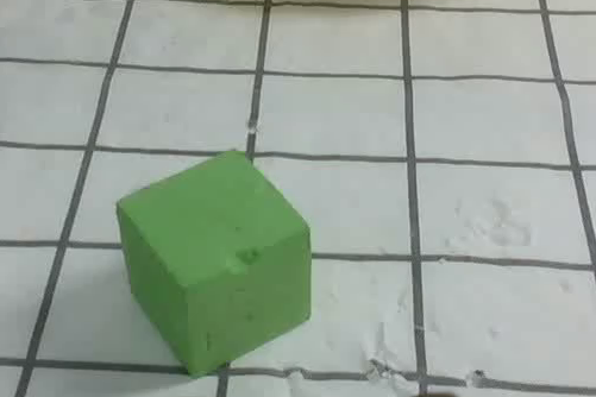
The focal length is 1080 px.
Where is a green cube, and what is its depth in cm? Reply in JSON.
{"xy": [217, 260], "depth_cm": 22.6}
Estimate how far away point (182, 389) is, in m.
0.24
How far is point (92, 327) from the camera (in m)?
0.26
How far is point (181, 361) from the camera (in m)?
0.25
